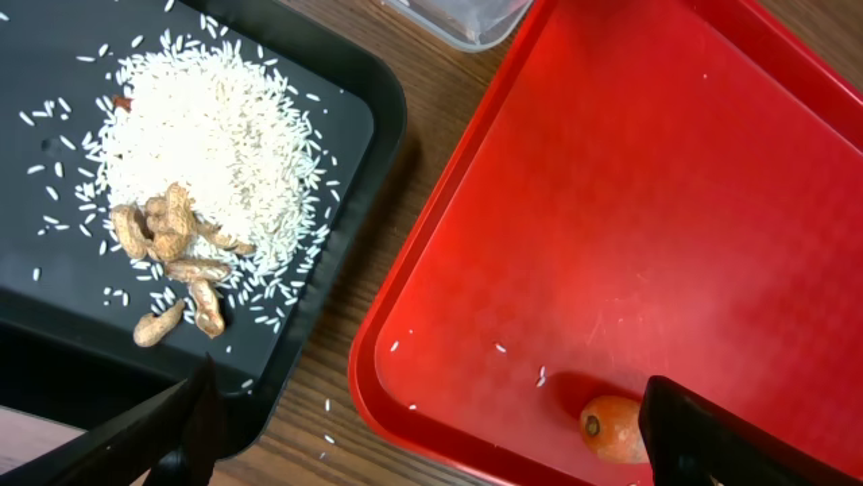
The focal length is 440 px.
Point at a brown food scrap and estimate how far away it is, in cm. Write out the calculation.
Location: (154, 326)
Edges: (135, 342), (182, 301)
Size in the image = sqrt((182 - 135)**2 + (342 - 301)**2) = 62 px
Real size ~ 2.8 cm
Distance = focal length * real size / size in the image = 440 * 2.8 / 62 = 19.9 cm
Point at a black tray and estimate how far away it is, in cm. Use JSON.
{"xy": [78, 375], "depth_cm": 20.0}
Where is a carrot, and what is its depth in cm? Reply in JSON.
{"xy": [610, 413], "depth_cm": 23.9}
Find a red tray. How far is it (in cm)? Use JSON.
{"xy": [634, 247], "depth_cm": 25.7}
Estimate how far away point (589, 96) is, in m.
0.24
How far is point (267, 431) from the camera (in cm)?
23.1
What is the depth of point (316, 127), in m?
0.21
